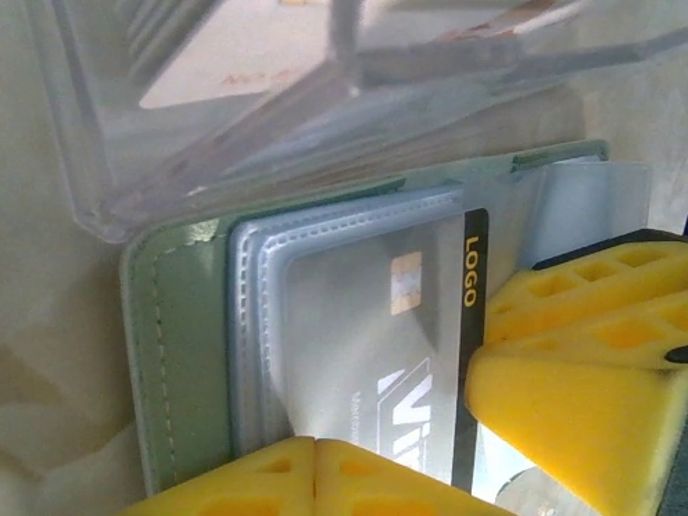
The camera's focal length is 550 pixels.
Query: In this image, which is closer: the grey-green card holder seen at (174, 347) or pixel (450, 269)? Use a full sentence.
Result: Between the grey-green card holder seen at (174, 347) and pixel (450, 269), the one more in the foreground is the grey-green card holder seen at (174, 347).
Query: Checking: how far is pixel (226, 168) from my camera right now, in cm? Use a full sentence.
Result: The distance between the lens and pixel (226, 168) is 8.0cm.
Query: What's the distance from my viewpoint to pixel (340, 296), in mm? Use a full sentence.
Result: From where the picture was taken, pixel (340, 296) is about 90mm away.
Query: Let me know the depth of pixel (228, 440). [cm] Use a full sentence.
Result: In this image, the depth of pixel (228, 440) is roughly 8.2cm.
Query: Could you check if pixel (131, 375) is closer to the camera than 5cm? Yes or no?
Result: No.
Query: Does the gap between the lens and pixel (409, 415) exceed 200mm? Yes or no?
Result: No.
